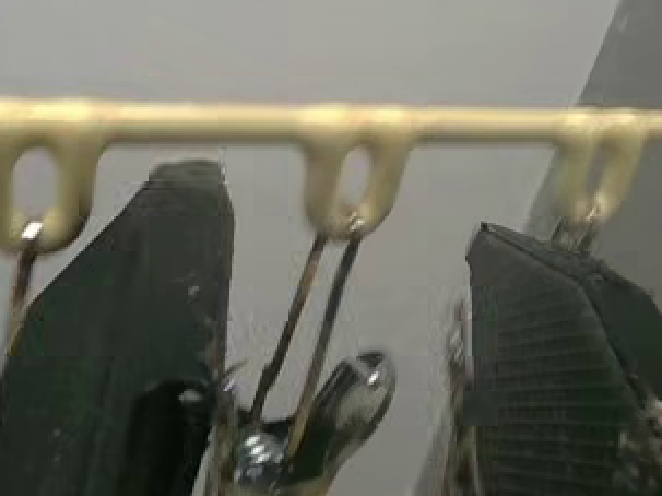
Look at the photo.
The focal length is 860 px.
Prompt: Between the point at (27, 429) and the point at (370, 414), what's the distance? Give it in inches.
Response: Measured point to point, the point at (27, 429) and the point at (370, 414) are 4.3 in apart.

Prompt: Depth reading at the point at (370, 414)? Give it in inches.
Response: The range from the camera to the point at (370, 414) is 6.5 in.

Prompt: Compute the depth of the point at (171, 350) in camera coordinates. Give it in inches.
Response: The point at (171, 350) is at a depth of 2.7 in.

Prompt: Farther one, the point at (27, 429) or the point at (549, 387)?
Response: Ranking the point at (27, 429) and the point at (549, 387) by depth, the farther comes out as the point at (549, 387).

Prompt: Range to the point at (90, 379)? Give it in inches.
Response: From where the picture was taken, the point at (90, 379) is about 2.5 in away.

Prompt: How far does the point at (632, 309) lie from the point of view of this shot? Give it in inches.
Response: From where the picture was taken, the point at (632, 309) is about 3.2 in away.

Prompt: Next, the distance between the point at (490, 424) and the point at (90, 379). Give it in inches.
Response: As the crow flies, the point at (490, 424) to the point at (90, 379) is 1.8 in.

